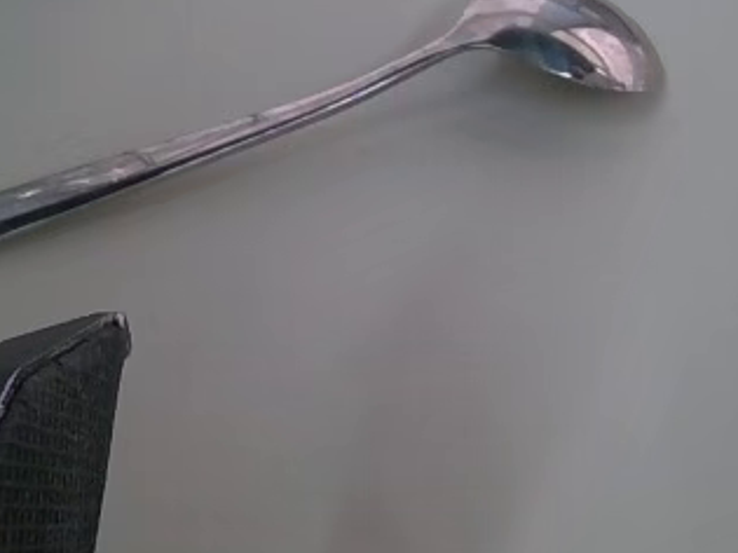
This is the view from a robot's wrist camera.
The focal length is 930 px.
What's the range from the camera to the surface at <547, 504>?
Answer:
Roughly 0.144 meters.
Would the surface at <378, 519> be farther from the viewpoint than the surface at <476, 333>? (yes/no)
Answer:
No
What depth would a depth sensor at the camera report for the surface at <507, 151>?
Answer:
Maybe 0.190 meters.
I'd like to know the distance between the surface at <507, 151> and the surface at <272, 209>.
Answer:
About 0.050 meters apart.
